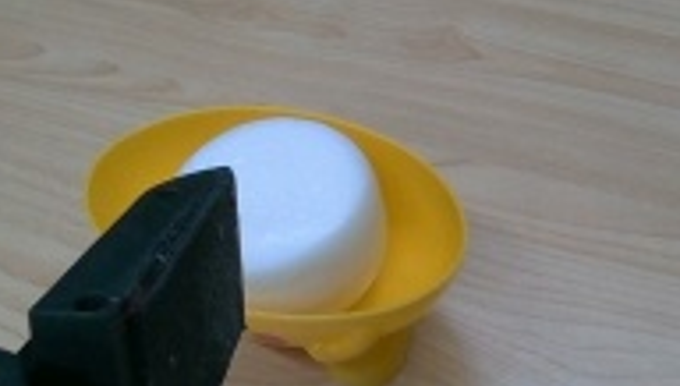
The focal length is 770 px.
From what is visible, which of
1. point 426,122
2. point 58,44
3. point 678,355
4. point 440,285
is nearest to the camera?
point 440,285

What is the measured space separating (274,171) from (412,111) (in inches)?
4.50

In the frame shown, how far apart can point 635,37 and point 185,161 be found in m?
0.208

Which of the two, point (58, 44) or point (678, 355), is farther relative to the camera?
point (58, 44)

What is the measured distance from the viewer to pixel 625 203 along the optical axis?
0.920ft

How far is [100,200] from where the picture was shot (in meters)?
0.254

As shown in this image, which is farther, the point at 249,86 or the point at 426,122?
the point at 249,86

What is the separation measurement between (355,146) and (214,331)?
0.157 metres

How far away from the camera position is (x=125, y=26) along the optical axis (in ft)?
1.338

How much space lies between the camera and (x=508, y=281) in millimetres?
268

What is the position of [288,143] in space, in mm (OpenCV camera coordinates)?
(-15, -15, 241)

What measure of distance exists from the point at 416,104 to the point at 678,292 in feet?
0.446

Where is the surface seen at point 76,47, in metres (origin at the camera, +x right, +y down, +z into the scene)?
(-0.131, -0.073, 0.402)

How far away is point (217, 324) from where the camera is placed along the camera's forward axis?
0.092 meters

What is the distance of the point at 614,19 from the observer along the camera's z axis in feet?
1.145

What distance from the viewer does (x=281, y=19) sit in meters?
0.390

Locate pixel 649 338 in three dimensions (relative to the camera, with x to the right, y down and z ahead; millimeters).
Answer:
(102, 48, 244)

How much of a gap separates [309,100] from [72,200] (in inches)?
4.24

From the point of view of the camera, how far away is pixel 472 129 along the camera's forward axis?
318mm

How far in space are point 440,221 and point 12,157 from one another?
215 millimetres

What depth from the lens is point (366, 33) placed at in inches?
14.63

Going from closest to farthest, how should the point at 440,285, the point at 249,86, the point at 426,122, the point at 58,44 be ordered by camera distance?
the point at 440,285 < the point at 426,122 < the point at 249,86 < the point at 58,44
